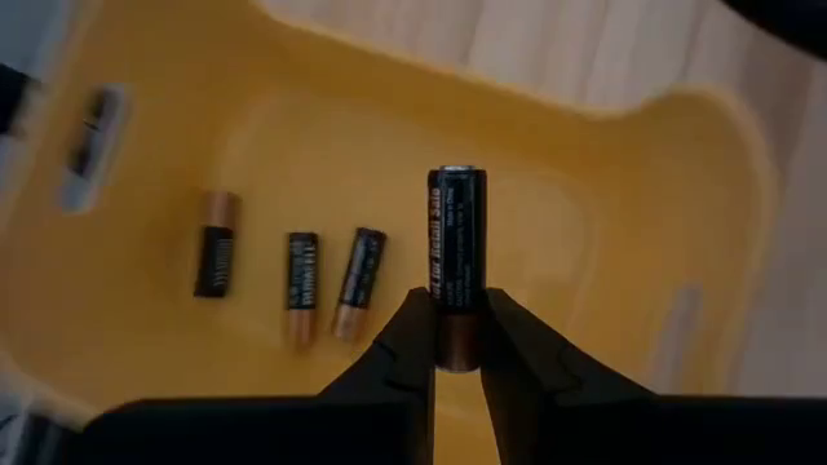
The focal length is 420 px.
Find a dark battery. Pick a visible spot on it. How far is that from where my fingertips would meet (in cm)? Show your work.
Where the fingertips would meet: pixel (455, 309), depth ≈ 11.0 cm
Dark battery: pixel (303, 240), depth ≈ 17.5 cm
Forward = object depth − fingertip depth = 17.5 − 11.0 = 6.5 cm
Right of the fingertips ≈ -5.7 cm
Down from the fingertips ≈ -1.7 cm
Straight-line distance = √(forward² + right² + down²) = √(6.5² + (-5.7)² + (-1.7)²) = 8.8 cm
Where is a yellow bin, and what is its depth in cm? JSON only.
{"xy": [279, 115], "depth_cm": 19.0}
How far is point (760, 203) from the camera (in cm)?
17.1
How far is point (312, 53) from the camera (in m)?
0.169
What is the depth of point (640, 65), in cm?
18.0
